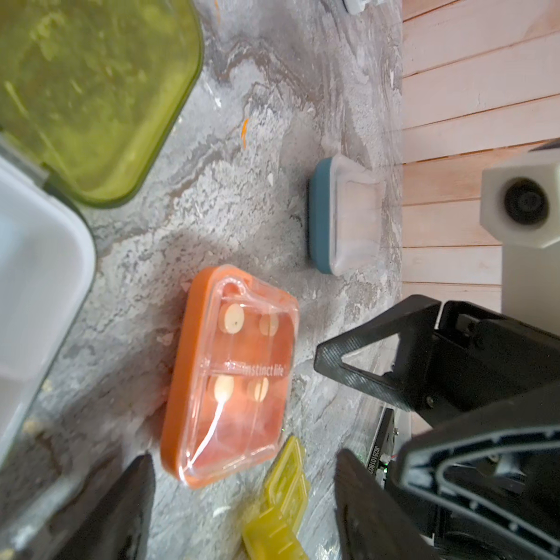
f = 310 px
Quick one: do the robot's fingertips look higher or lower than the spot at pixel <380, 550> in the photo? higher
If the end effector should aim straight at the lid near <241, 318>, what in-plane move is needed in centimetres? 0.1 to the left; 2.7 up
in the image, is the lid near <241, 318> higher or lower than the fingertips higher
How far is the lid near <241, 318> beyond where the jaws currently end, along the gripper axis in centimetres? 3.5
